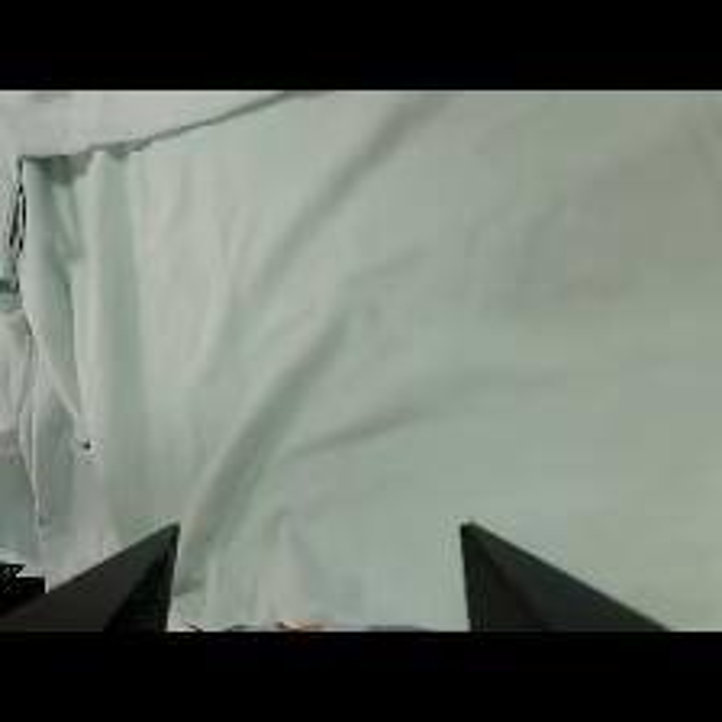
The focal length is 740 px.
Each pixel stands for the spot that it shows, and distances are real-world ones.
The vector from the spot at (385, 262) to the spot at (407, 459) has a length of 8.8 cm.
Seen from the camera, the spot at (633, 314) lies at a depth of 24.8 cm.
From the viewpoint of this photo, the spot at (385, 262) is 32.6 cm away.
